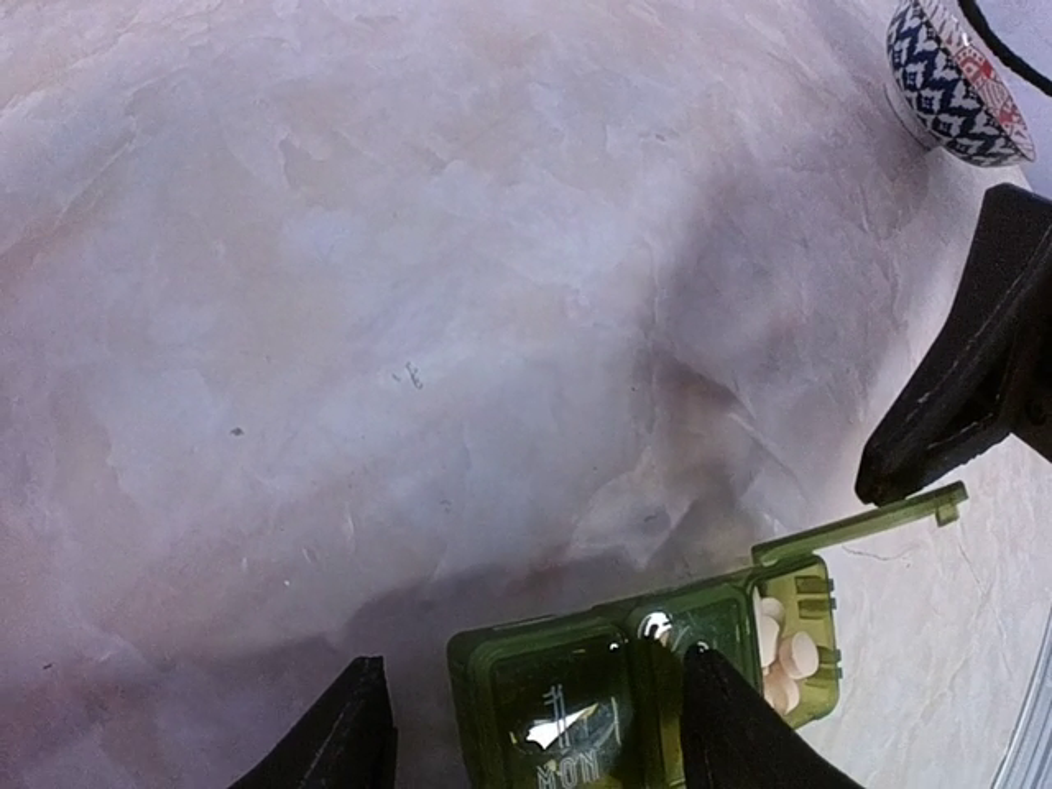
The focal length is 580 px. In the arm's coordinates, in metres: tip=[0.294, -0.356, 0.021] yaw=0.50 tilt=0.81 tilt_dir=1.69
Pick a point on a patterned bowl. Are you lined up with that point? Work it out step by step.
Patterned bowl: pixel (947, 97)
Where the gripper would land if lowered vertically: (535, 682)
Offset right in the image ≈ 0.210 m
Offset up in the image ≈ 0.213 m
Image right, in the arm's axes = (cos(yaw), sin(yaw)) = (cos(0.50), sin(0.50)) = (0.878, 0.479)
Image up, in the arm's axes = (-sin(yaw), cos(yaw)) = (-0.479, 0.878)
Move = offset right × image right + offset up × image up = 0.210 × (0.878, 0.479) + 0.213 × (-0.479, 0.878) = (0.082, 0.288) m
Target = tip + move = (0.294, -0.356) + (0.082, 0.288) = (0.376, -0.068) m
Distance to move = √(0.082² + 0.288²) = 0.299 m
Lined up (within 0.02 m)? 0.299 ≥ 0.02, so no
